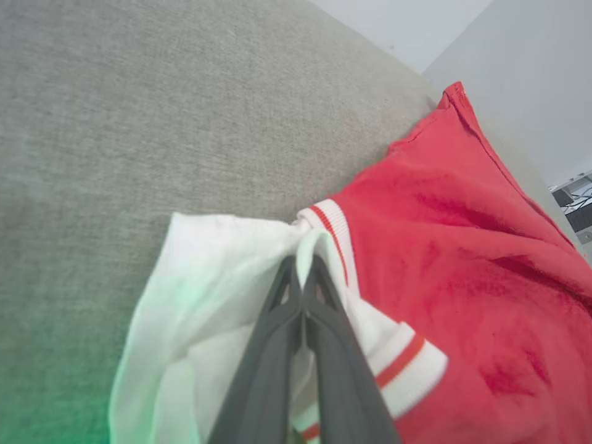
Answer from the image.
In the actual world, pixel (x=185, y=218) is how far from pixel (x=427, y=138)?
[a] 195 millimetres
[b] 120 millimetres
a
I'd like the distance from the camera to pixel (x=185, y=218).
[a] 94 millimetres
[b] 52 millimetres
a
How far from pixel (x=439, y=213) is pixel (x=122, y=415)?
[a] 106 millimetres
[b] 274 millimetres
[c] 170 millimetres
[d] 66 millimetres
c
